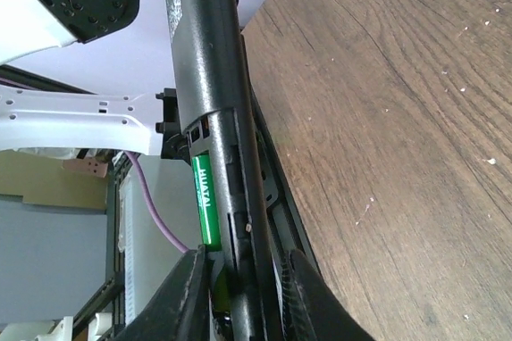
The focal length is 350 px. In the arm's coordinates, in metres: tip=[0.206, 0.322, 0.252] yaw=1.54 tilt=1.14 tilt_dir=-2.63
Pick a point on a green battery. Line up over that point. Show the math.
Green battery: at (201, 162)
Going straight down, the gripper lands at: (260, 270)
Gap right in the image ≈ 0.003 m
Gap up in the image ≈ 0.024 m
Image right, in the arm's axes = (cos(yaw), sin(yaw)) = (cos(1.54), sin(1.54)) = (0.031, 1.000)
Image up, in the arm's axes = (-sin(yaw), cos(yaw)) = (-1.000, 0.031)
Move = gap right × image right + gap up × image up = 0.003 × (0.031, 1.000) + 0.024 × (-1.000, 0.031) = (-0.024, 0.004) m
New position = tip + move = (0.206, 0.322) + (-0.024, 0.004) = (0.182, 0.326) m
Distance to move = √((-0.024)² + 0.004²) = 0.024 m
Lined up before moving (within 0.02 m)? 0.024 ≥ 0.02, so no
